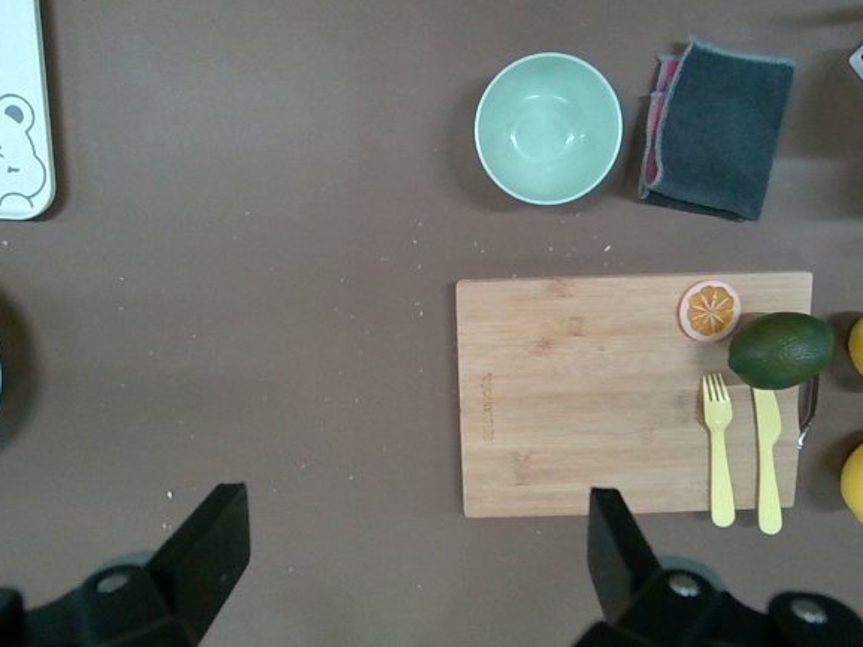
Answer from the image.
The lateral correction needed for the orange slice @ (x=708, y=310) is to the right.
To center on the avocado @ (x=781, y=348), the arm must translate right.
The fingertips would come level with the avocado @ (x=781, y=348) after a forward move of 31 centimetres.
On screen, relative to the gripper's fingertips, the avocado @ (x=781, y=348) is higher.
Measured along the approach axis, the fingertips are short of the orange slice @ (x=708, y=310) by 36 centimetres.
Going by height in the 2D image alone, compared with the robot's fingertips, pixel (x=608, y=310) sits higher.
